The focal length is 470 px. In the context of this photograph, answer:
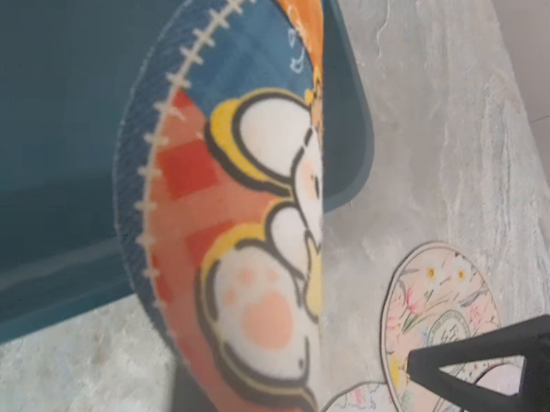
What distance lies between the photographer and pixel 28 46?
0.264 m

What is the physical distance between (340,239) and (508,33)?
1.469 ft

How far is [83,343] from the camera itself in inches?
10.36

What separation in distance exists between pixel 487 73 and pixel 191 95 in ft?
1.683

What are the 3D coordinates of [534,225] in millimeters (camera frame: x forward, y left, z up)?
(524, -298, -22)

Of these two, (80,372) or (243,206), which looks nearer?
(243,206)

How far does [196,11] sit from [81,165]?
0.199 meters

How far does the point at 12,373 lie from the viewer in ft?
0.804

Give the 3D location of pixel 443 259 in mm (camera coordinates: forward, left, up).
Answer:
(432, -158, -47)

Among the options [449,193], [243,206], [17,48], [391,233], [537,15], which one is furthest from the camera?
[537,15]

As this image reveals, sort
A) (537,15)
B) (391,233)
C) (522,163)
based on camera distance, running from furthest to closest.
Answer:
1. (537,15)
2. (522,163)
3. (391,233)

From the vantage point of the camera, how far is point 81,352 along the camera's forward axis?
26.3 centimetres

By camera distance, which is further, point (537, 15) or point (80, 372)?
point (537, 15)

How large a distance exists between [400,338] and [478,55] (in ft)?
1.027

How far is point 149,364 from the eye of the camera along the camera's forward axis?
0.922 feet

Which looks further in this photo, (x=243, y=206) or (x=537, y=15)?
(x=537, y=15)

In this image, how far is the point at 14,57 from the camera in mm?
259

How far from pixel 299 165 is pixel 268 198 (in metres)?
0.011

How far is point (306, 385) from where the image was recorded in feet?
0.301

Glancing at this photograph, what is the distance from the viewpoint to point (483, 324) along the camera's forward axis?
1.478ft

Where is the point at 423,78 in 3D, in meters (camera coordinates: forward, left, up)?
(0.457, -0.148, 0.118)

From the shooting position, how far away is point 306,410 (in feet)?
0.296

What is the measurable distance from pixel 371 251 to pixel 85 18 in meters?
0.259
